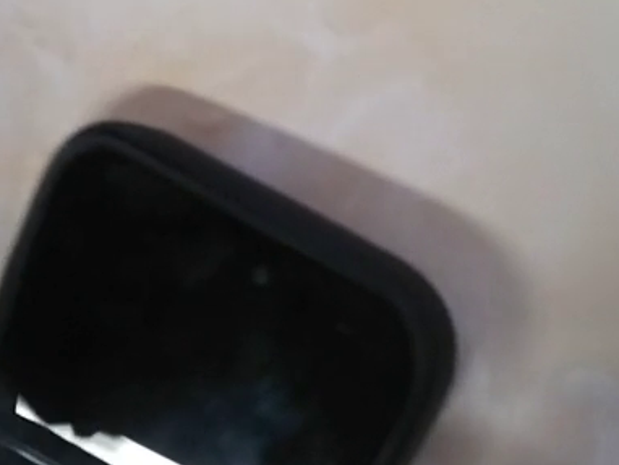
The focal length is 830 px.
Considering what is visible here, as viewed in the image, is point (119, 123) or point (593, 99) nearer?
point (593, 99)

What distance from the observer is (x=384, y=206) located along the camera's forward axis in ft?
0.41

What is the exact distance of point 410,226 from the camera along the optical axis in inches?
4.84

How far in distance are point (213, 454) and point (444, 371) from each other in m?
0.04

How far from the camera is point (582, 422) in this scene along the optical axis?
114mm

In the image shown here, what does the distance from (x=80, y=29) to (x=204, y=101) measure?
0.101 ft

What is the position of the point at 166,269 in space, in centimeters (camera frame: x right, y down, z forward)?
(-2.2, 0.6, 12.6)

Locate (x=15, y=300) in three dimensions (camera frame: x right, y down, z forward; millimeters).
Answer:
(-51, 12, 138)

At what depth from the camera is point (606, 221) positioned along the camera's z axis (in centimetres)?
11.2

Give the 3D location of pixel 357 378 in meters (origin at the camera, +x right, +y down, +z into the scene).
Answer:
(0.007, 0.020, 0.114)

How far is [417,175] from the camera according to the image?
122 millimetres

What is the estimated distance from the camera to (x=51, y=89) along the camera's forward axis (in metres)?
0.15

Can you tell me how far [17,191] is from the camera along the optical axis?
0.15 metres

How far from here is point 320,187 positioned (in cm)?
12.8

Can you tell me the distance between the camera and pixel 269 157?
0.13 metres

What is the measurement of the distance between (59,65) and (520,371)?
98 millimetres

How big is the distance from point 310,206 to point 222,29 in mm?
33

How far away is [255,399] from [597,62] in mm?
69

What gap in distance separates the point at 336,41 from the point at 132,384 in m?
0.06
